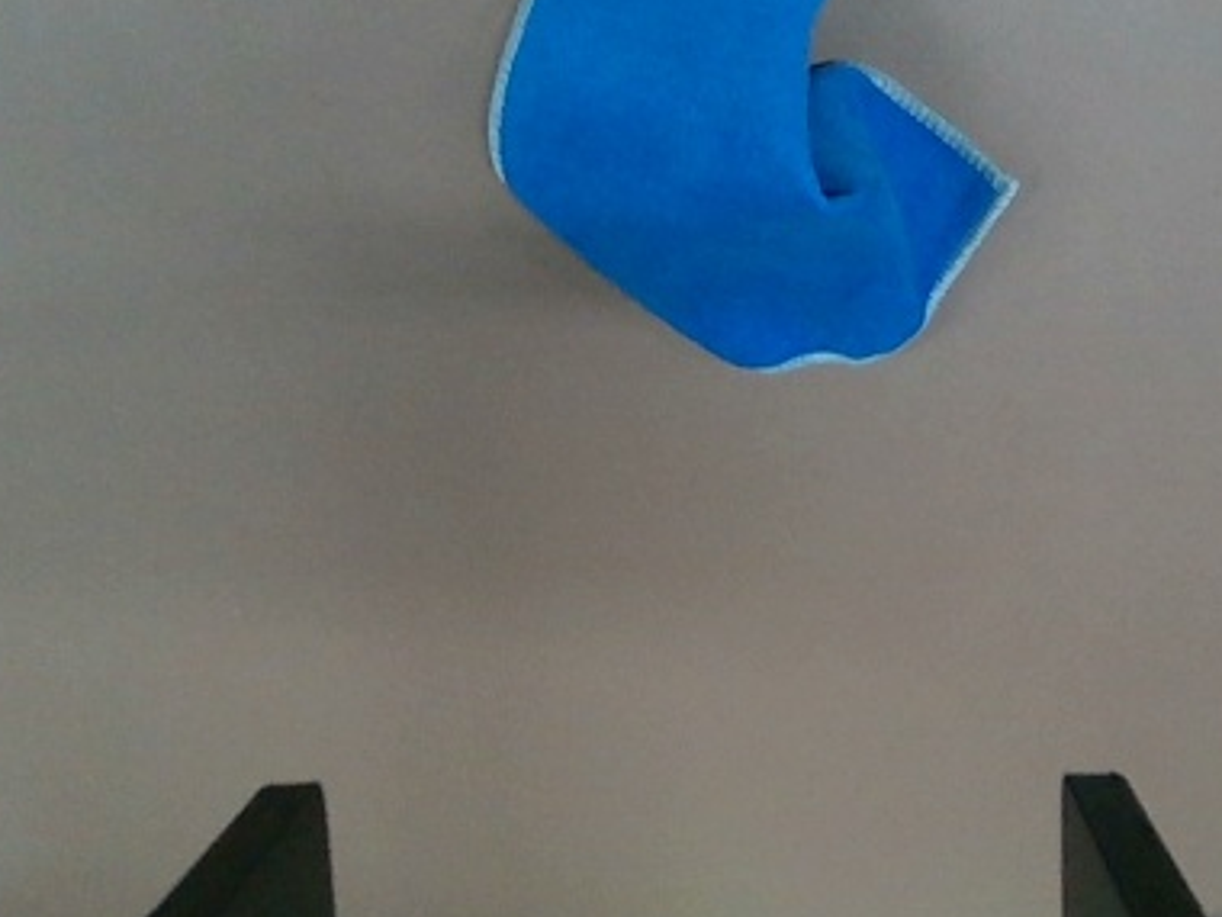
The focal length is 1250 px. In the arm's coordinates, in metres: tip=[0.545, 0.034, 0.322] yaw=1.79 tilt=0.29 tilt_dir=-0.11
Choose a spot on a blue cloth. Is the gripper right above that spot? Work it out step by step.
Blue cloth: at (786, 207)
Where the gripper would land: (811, 235)
Offset right in the image ≈ -0.008 m
Offset up in the image ≈ 0.010 m
Image right, in the arm's axes = (cos(yaw), sin(yaw)) = (cos(1.79), sin(1.79)) = (-0.217, 0.976)
Image up, in the arm's axes = (-sin(yaw), cos(yaw)) = (-0.976, -0.217)
Move = offset right × image right + offset up × image up = -0.008 × (-0.217, 0.976) + 0.010 × (-0.976, -0.217) = (-0.008, -0.010) m
Goal = tip + move = (0.545, 0.034) + (-0.008, -0.010) = (0.537, 0.024) m
Length of the move = √((-0.008)² + (-0.010)²) = 0.013 m
Lined up (within 0.02 m)? 0.013 < 0.02, so yes
